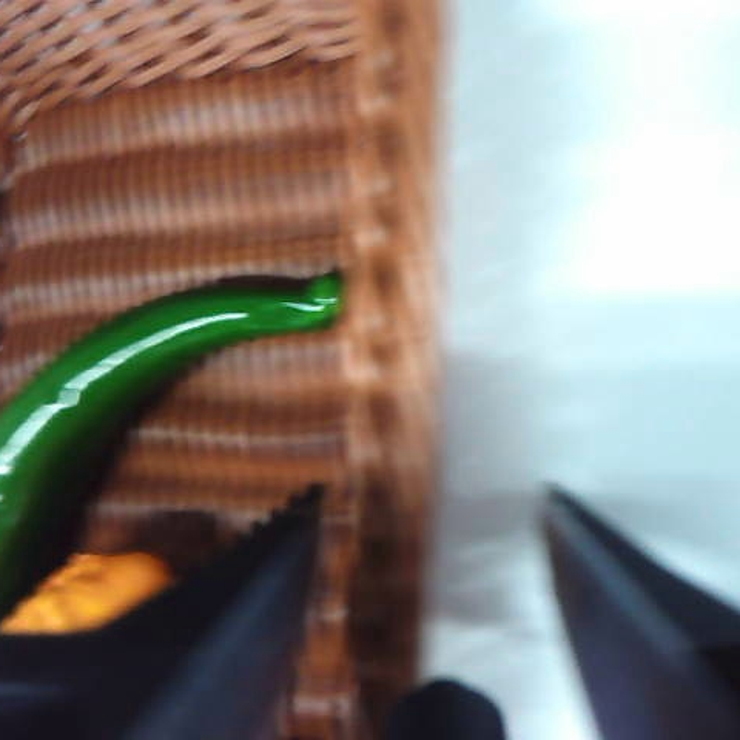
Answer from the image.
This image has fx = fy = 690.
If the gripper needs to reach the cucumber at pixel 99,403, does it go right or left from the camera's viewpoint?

Left

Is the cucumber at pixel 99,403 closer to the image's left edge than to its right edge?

Yes

